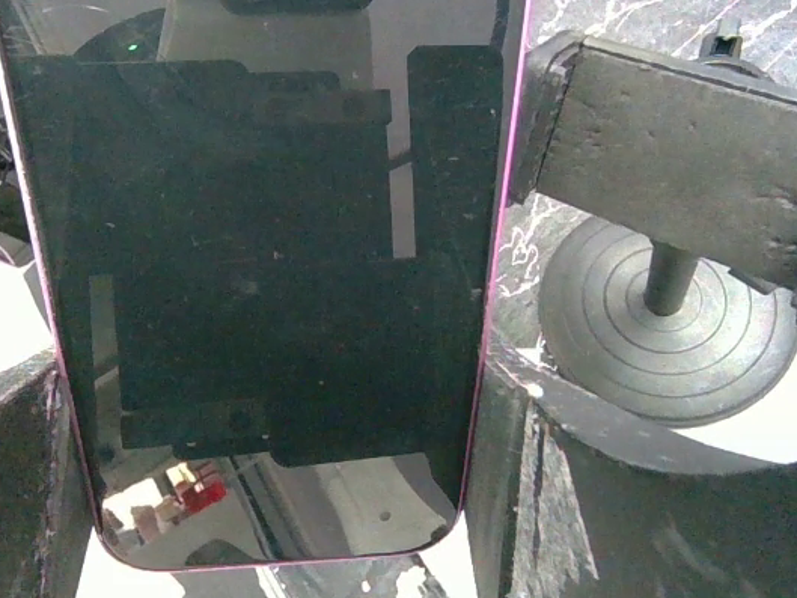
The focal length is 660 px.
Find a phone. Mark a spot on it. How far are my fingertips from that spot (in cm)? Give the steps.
Where the fingertips would meet: pixel (284, 331), depth: about 14.9 cm
Phone: pixel (258, 35), depth: about 8.4 cm
Forward = object depth - fingertip depth = 8.4 - 14.9 = -6.5 cm
Right of the fingertips: about 0.0 cm
Down from the fingertips: about -4.6 cm
Total distance = sqrt(forward^2 + right^2 + down^2) = sqrt((-6.5)^2 + 0.0^2 + (-4.6)^2) = 8.0 cm
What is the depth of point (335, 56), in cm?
8.6
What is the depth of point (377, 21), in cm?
8.5
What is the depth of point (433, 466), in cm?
11.6
